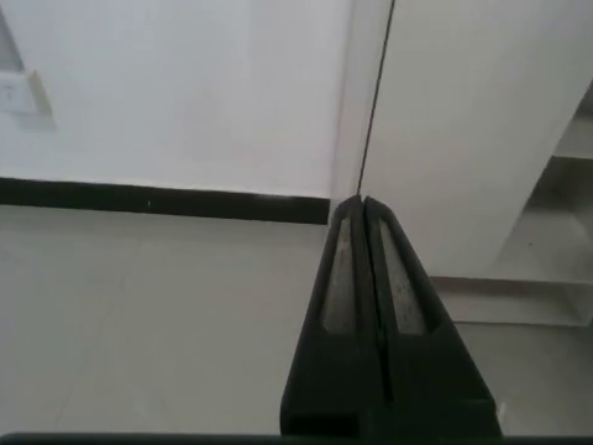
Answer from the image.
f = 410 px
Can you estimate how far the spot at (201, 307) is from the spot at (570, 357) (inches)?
29.4

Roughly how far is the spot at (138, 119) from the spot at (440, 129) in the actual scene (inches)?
24.2

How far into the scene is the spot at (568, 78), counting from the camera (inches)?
18.6

